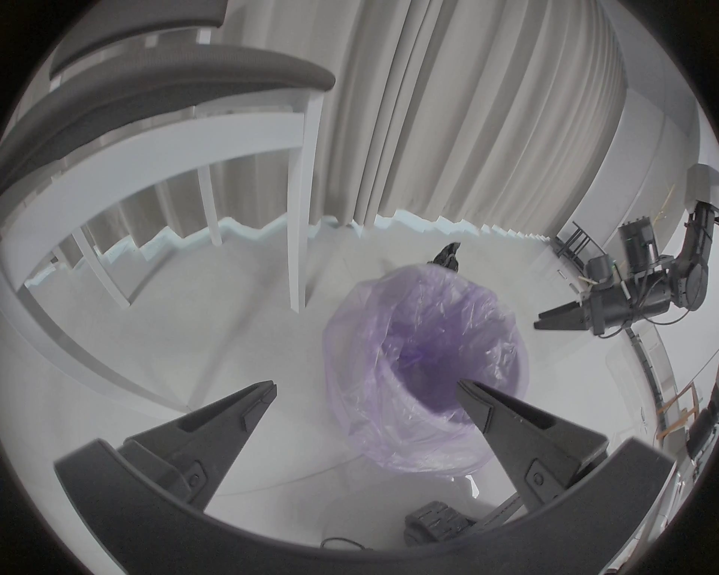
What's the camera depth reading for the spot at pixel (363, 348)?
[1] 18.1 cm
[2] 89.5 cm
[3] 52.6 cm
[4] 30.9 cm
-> [1]
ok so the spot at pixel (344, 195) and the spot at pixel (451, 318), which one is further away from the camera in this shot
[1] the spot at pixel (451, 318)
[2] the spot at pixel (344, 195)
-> [2]
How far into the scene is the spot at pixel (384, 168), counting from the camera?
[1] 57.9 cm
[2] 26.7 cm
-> [1]
